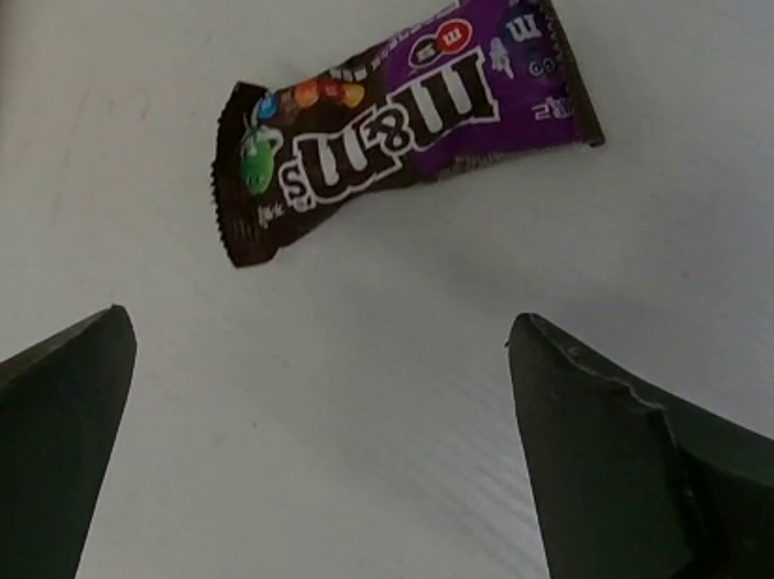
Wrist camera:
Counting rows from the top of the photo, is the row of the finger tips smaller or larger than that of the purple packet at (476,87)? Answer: larger
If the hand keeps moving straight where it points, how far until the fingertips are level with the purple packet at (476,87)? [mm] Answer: about 82 mm
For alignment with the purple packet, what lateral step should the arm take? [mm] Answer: right: 41 mm
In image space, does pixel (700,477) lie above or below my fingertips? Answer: below
